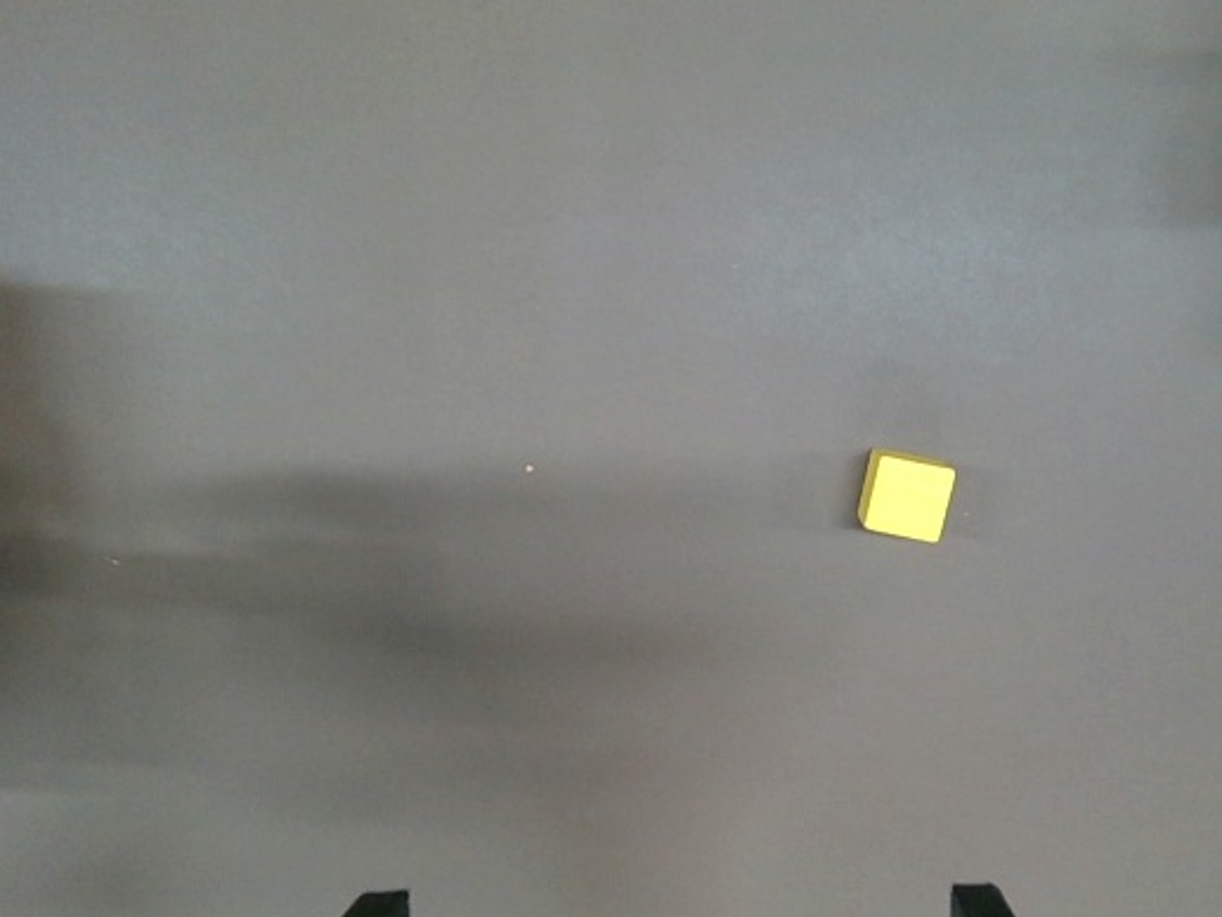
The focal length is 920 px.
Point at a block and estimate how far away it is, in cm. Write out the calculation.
Pixel: (908, 490)
Endpoints: (863, 486), (949, 505)
Apparent size = sqrt((949 - 863)^2 + (505 - 486)^2) = 88 px
Actual size ≈ 5.6 cm
Distance from the camera = focal length * actual size / apparent size = 920 * 5.6 / 88 = 58.5 cm
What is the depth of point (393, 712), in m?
0.687
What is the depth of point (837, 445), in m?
0.632
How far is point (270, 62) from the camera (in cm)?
58.2
